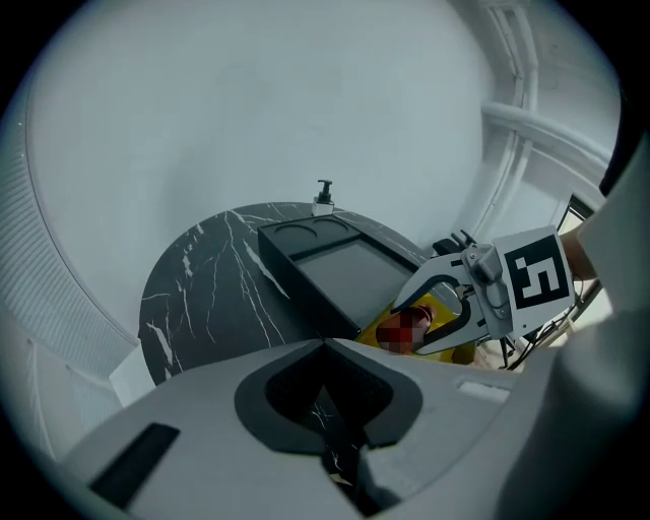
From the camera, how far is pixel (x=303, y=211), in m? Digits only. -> 0.609
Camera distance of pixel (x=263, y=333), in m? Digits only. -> 0.204
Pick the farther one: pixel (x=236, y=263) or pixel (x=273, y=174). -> pixel (x=273, y=174)
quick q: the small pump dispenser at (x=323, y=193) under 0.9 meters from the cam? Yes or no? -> yes
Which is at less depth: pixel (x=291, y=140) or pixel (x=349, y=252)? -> pixel (x=349, y=252)
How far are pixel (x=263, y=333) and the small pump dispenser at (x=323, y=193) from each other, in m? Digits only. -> 0.495
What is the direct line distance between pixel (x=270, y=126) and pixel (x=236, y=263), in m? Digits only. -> 0.562
